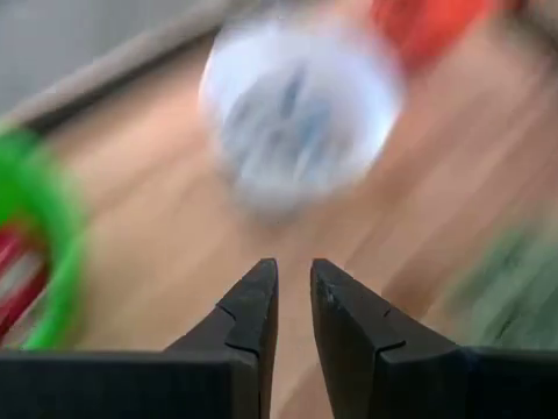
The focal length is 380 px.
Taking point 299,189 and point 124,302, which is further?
point 124,302

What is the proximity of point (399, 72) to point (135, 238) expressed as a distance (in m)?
0.367

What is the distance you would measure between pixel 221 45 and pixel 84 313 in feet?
0.782

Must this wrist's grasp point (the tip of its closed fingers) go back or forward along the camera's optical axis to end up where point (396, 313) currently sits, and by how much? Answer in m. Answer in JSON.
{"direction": "back", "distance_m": 0.037}

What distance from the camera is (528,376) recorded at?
36 mm

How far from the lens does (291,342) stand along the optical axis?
32.2 cm

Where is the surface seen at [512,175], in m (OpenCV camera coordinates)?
(0.269, -0.039, 0.444)

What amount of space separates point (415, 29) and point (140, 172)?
33.4 cm

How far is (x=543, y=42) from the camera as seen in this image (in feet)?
1.768

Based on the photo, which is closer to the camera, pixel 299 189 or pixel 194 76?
pixel 299 189

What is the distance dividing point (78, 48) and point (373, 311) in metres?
1.694

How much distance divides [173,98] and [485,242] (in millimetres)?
360

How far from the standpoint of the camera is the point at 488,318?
0.367 m

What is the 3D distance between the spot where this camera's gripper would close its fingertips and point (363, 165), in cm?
17.6

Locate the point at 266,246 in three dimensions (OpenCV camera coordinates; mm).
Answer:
(-12, 34, 351)

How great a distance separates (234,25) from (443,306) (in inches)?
15.00

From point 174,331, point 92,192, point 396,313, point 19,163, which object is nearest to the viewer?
point 396,313

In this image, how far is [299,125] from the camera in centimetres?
35.3

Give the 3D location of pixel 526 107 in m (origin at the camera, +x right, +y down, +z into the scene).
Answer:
(0.315, -0.130, 0.492)

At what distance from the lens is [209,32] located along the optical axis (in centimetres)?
42.5

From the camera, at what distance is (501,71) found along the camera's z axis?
1.676ft

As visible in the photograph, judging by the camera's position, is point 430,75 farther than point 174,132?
Yes

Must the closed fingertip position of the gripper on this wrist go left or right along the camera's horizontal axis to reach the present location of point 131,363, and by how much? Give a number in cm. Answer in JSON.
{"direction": "left", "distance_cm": 1.9}

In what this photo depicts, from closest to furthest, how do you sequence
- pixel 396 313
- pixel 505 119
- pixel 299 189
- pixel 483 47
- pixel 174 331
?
1. pixel 396 313
2. pixel 299 189
3. pixel 174 331
4. pixel 505 119
5. pixel 483 47

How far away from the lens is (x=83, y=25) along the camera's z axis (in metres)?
1.474

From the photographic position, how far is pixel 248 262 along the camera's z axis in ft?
1.121

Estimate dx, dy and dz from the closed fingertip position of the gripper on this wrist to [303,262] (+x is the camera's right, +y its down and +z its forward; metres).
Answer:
(0.018, 0.029, 0.243)
